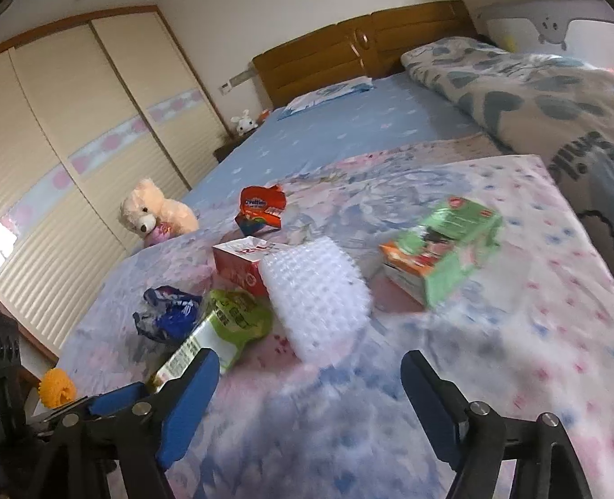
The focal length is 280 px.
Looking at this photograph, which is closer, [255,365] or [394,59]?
[255,365]

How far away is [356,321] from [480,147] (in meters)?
0.472

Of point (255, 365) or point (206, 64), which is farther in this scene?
point (206, 64)

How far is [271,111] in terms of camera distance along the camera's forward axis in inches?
84.54

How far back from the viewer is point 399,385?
12.1cm

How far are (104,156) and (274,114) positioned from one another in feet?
4.079

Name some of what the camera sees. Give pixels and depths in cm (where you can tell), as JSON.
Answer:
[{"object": "orange net ball", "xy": [58, 387]}, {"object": "folded patterned quilt", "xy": [563, 104]}, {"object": "foam net", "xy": [314, 292]}, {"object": "pouch", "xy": [216, 333], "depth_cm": 18.9}]

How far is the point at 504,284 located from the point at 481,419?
0.110 meters

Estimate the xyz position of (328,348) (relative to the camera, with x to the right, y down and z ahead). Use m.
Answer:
(0.013, 0.058, 0.156)

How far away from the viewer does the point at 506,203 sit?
18.8 cm

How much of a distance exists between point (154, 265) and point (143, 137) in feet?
5.482

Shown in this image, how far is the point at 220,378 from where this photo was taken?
0.551 ft

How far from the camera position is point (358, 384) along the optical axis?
0.131 m

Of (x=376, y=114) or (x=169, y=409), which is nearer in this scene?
(x=169, y=409)

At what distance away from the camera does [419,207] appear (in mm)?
236

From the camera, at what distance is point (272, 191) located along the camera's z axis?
0.312 m

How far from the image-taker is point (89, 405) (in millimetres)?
100

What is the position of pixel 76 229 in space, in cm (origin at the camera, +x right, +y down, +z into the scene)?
(-122.3, -14.9, 108.7)
